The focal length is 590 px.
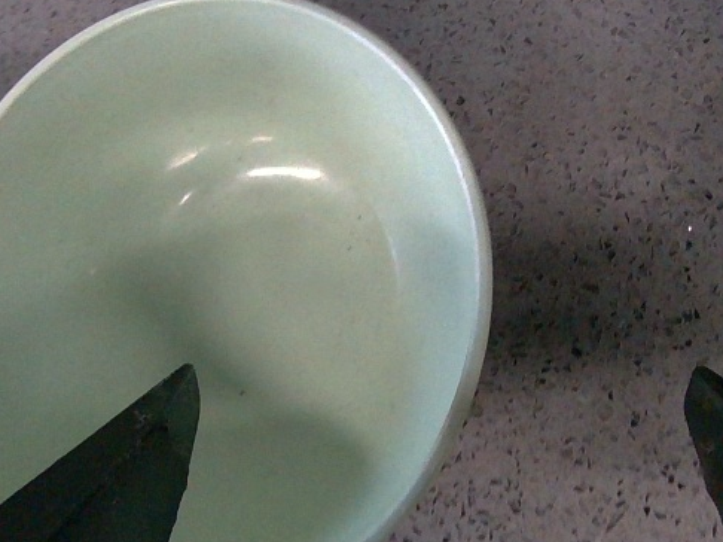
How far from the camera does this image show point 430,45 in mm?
175

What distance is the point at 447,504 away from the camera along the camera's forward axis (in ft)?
0.508

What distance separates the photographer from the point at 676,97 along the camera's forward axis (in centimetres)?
15.4

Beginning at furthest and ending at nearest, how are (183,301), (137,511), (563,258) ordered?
(183,301), (563,258), (137,511)

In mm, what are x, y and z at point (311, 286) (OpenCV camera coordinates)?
(-14, 4, 172)

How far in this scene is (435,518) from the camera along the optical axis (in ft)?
0.509

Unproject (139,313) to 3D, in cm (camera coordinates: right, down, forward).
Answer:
(-6.6, 1.2, 17.8)

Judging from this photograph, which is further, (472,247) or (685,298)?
(685,298)

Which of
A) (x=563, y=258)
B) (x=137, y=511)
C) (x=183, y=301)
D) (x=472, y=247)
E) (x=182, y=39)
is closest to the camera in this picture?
(x=137, y=511)

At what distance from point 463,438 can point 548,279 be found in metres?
0.048

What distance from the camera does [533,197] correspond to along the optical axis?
0.525 ft

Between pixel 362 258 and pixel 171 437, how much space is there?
0.285 ft

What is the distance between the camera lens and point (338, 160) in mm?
162

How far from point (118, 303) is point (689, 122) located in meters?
0.166

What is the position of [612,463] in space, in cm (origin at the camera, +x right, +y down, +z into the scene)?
(6.2, 4.8, 14.6)

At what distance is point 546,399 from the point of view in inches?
5.98

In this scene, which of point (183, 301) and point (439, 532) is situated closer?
point (439, 532)

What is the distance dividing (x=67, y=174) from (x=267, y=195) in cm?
5.2

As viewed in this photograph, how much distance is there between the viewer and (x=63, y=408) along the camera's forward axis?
6.11 inches

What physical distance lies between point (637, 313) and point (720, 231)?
3.0cm

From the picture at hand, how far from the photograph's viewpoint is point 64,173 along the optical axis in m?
0.154

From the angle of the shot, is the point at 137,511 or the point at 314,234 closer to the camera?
the point at 137,511

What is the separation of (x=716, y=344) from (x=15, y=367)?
0.573 ft
